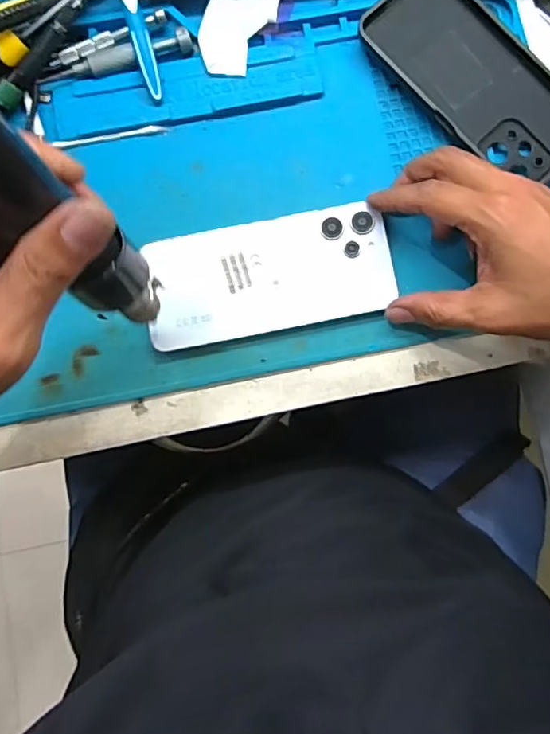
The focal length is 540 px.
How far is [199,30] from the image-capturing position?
36.4cm

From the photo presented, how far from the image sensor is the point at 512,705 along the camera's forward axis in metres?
0.226

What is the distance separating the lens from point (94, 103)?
37.5 centimetres

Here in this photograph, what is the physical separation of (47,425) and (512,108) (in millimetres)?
386

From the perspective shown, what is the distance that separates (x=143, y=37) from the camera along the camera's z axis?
354 mm

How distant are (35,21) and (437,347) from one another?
1.157 feet

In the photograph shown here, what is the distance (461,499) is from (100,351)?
0.337 metres

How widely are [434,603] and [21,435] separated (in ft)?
0.905

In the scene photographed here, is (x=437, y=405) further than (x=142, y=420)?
Yes

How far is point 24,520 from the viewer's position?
1197 millimetres

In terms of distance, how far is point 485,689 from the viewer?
0.769 ft

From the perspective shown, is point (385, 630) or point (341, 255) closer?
point (385, 630)

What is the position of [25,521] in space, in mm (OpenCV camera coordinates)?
(-489, 291, 1198)

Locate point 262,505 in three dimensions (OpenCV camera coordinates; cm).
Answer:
(-0.6, 9.3, 40.4)

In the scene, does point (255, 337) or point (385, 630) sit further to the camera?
point (255, 337)

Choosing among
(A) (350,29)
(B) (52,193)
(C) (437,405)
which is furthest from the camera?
(C) (437,405)

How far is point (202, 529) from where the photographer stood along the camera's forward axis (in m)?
0.401

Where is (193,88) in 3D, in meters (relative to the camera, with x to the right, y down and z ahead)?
(-0.057, -0.199, 0.367)

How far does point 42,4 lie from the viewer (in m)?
0.348

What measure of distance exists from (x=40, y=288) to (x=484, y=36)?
343 millimetres

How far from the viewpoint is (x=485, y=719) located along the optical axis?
22.3cm

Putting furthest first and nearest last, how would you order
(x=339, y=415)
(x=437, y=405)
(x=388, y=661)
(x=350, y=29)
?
(x=339, y=415), (x=437, y=405), (x=350, y=29), (x=388, y=661)

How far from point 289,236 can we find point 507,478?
1.076ft
